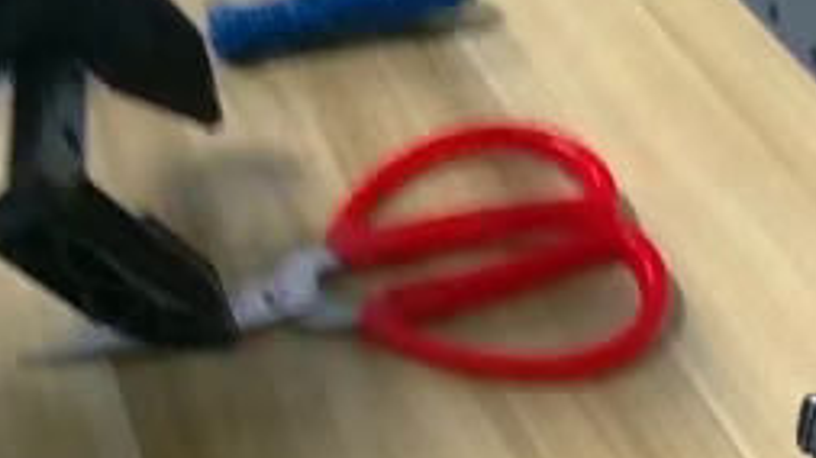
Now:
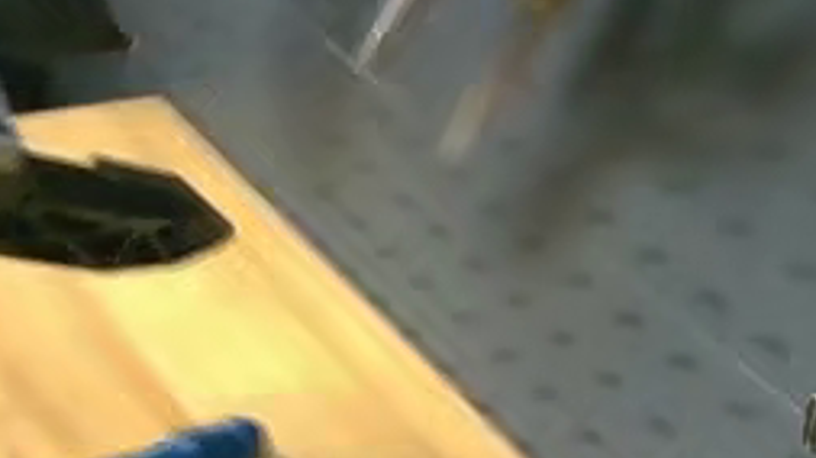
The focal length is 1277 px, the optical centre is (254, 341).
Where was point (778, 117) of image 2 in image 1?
out of view
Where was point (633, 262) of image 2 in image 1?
out of view
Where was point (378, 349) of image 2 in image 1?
out of view
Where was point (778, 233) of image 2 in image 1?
out of view
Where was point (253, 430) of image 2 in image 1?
out of view
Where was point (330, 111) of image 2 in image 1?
out of view
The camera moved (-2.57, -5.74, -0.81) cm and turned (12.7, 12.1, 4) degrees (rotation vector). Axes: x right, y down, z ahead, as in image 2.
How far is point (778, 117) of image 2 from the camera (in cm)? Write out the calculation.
Match in image 1: out of view, so can't triangulate
Depth by eye ≈ 32.2 cm
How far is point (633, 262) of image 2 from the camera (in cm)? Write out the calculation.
Match in image 1: out of view, so can't triangulate
Depth by eye ≈ 38.3 cm
